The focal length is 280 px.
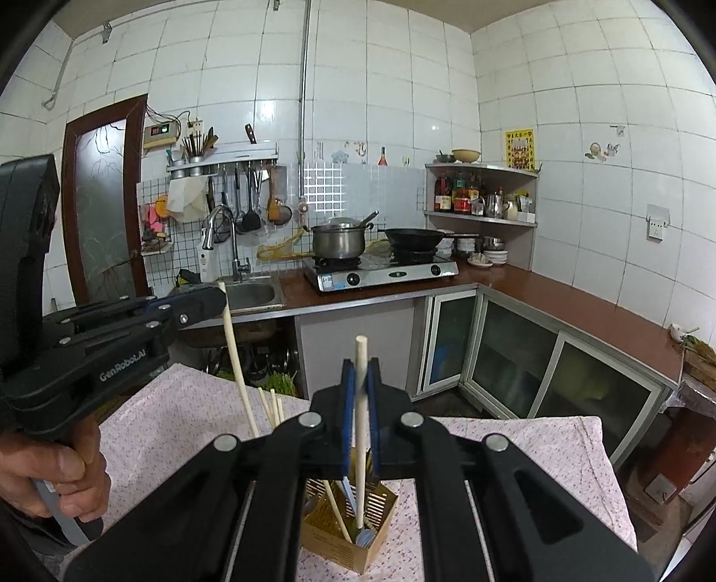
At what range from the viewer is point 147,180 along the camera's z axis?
106.5 cm

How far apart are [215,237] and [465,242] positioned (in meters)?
1.535

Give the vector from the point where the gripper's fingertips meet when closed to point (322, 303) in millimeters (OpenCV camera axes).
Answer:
(-138, -1, 909)

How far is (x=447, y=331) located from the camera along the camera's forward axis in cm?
135.9

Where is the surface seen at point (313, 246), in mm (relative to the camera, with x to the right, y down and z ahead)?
(-202, -215, 1230)

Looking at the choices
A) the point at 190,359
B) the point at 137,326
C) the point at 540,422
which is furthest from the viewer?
the point at 190,359

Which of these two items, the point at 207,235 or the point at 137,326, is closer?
the point at 137,326

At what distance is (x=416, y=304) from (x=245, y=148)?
119.2 cm

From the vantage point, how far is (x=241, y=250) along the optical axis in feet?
4.377

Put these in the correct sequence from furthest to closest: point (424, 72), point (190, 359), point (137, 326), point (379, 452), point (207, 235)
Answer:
1. point (424, 72)
2. point (190, 359)
3. point (207, 235)
4. point (137, 326)
5. point (379, 452)

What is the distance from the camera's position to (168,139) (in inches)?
39.75

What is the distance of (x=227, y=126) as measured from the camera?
1148mm

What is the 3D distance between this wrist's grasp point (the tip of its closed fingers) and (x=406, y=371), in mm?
1375

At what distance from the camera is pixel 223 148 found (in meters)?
1.174

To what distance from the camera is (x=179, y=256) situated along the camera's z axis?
127.3 cm

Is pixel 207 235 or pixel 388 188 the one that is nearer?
pixel 207 235

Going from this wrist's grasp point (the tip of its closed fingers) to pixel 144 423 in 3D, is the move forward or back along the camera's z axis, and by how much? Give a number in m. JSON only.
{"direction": "forward", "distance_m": 0.268}

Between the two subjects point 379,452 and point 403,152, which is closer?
point 379,452

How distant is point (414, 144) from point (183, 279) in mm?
1584

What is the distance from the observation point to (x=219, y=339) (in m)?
1.004

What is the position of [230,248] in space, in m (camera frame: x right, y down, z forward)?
(-0.684, -0.243, 1.346)

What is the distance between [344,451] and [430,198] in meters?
1.858

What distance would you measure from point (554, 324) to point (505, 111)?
153.2cm

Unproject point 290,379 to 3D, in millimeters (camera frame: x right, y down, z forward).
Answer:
(-313, 392, 1203)

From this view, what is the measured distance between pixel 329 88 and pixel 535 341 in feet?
5.625

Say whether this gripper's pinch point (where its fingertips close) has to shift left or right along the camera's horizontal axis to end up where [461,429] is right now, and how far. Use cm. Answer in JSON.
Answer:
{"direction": "right", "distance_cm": 19.4}

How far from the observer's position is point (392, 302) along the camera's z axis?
1.235m
